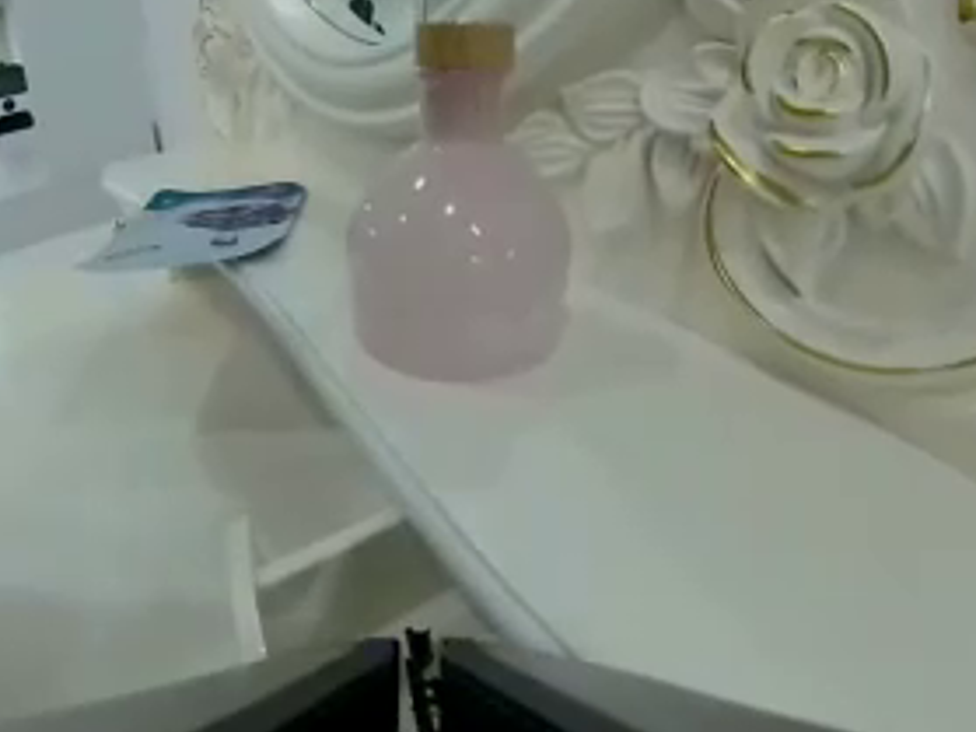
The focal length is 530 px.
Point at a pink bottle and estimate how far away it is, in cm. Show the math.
Pixel: (456, 253)
Endpoints: (458, 22), (458, 380)
Apparent size = 380 - 22 = 358 px
Real size ≈ 10.5 cm
Depth = focal length × real size / apparent size = 530 × 10.5 / 358 = 15.5 cm
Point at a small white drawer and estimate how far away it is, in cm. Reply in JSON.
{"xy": [341, 597], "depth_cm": 18.6}
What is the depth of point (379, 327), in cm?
17.7
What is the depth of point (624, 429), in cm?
15.1
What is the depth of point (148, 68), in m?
0.943
